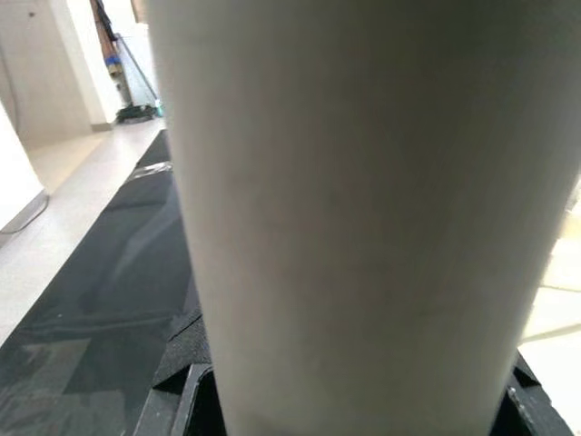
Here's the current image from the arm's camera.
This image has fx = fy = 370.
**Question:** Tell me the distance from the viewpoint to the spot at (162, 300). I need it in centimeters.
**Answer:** Roughly 33.0 centimeters

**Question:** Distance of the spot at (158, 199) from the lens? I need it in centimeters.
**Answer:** Roughly 49.8 centimeters

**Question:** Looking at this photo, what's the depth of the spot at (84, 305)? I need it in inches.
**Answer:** Roughly 13.0 inches

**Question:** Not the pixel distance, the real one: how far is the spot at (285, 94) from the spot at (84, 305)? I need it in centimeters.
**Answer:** Roughly 35.8 centimeters

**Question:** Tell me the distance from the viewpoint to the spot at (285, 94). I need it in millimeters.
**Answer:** Roughly 39 millimeters

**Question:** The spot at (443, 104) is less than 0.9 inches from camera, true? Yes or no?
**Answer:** No

